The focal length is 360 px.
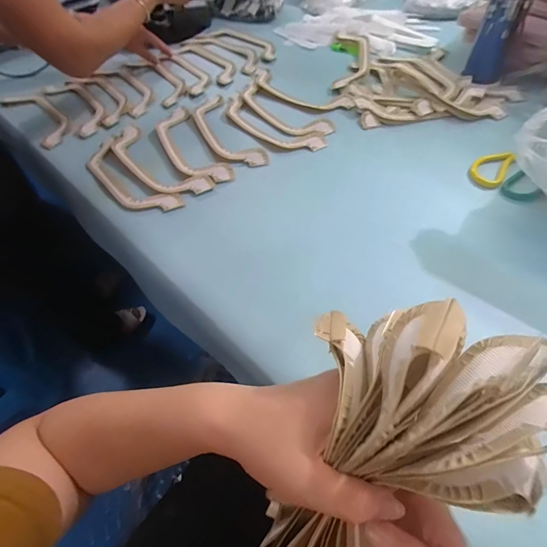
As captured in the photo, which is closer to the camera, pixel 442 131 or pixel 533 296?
pixel 533 296

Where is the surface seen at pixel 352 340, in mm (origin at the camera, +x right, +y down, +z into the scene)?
(49, 41, 221)

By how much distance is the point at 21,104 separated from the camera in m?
0.829

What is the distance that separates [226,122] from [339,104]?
0.796ft

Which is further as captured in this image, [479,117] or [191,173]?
[479,117]

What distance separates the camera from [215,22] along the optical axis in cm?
103.6

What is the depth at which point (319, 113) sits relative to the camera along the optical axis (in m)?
0.734

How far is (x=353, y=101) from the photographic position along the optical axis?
745 mm

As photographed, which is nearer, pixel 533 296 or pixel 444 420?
pixel 444 420

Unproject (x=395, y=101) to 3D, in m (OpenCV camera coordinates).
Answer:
(0.249, -0.352, 0.733)

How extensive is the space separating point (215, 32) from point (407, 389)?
3.731 ft

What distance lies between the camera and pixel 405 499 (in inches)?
8.14

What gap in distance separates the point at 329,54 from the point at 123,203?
65.0 centimetres

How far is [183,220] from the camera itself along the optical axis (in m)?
0.572

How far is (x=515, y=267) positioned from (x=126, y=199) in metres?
0.598

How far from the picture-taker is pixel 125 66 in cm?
89.9

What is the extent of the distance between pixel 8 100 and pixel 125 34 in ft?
1.174

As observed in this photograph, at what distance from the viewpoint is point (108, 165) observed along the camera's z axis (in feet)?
2.162

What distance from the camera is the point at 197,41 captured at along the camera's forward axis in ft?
3.221

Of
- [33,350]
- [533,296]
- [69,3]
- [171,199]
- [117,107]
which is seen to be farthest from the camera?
[33,350]

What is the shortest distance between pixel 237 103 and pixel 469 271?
56.9cm

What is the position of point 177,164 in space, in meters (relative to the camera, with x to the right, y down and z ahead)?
(-0.172, -0.195, 0.643)

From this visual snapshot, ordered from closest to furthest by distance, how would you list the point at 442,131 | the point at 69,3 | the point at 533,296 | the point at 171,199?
1. the point at 533,296
2. the point at 171,199
3. the point at 442,131
4. the point at 69,3
